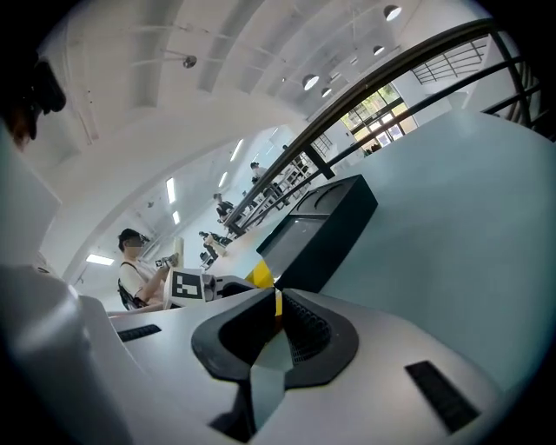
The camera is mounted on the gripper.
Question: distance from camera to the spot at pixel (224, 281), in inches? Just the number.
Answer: 10.6

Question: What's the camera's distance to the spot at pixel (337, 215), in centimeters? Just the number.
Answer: 21.8

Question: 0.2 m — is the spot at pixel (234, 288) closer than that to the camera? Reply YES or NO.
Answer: NO

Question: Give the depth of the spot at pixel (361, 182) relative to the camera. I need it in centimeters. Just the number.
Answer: 22.9

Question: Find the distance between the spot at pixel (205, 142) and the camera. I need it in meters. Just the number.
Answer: 1.973

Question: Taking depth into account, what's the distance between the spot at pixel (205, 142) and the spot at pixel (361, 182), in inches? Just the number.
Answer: 104.7

